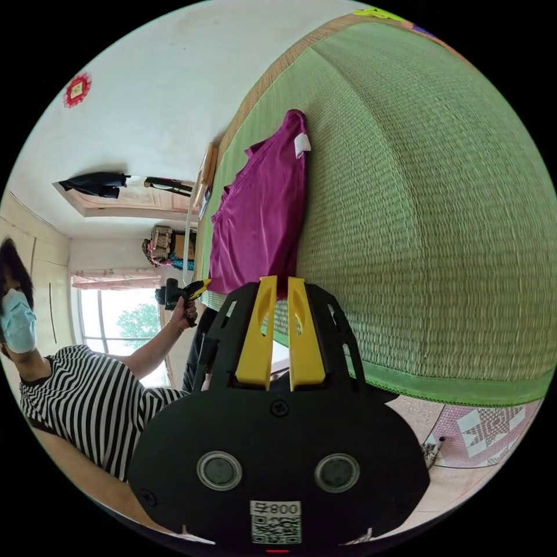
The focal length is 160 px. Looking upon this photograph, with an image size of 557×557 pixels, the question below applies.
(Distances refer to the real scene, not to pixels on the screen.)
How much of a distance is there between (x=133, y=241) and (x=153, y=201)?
1.504m

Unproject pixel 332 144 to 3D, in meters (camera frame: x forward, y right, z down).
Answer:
(0.175, 0.082, -0.203)

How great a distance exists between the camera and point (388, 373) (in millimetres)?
119

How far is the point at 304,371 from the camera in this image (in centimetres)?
6.3

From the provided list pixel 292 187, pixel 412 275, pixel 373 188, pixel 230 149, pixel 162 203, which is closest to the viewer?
pixel 412 275

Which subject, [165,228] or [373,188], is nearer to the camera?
[373,188]

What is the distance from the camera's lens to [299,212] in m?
0.219

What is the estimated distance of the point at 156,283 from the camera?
2.792 metres

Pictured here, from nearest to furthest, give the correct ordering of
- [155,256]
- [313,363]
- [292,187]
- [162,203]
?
[313,363] < [292,187] < [162,203] < [155,256]

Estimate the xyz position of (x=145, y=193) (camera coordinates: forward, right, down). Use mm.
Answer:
(1439, -1607, -1126)

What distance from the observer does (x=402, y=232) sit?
11.8cm

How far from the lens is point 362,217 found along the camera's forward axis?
15.4 centimetres

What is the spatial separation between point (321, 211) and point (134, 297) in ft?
13.120

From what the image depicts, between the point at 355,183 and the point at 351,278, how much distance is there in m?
0.114

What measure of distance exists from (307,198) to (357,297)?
0.533ft

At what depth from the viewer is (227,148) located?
2.168 ft

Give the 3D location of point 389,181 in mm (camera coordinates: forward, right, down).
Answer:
(123, 117, -106)

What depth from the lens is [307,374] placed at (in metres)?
0.062

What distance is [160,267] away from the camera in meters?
2.819

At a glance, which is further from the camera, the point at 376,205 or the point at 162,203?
the point at 162,203

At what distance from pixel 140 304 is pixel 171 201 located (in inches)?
95.35

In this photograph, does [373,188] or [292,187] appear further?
[292,187]

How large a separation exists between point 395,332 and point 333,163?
21.9 centimetres
